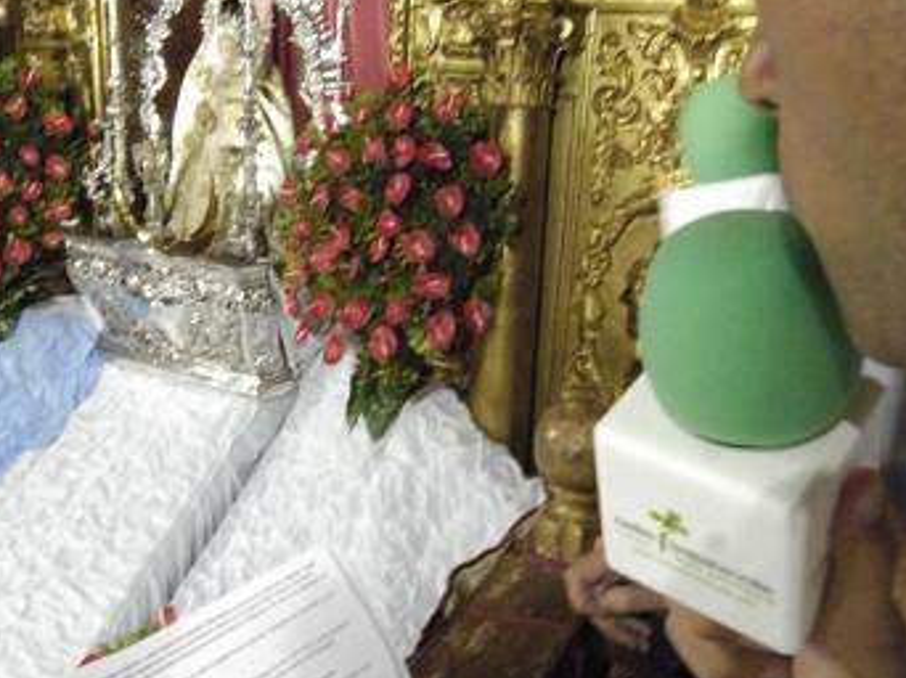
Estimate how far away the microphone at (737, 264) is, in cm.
53.2
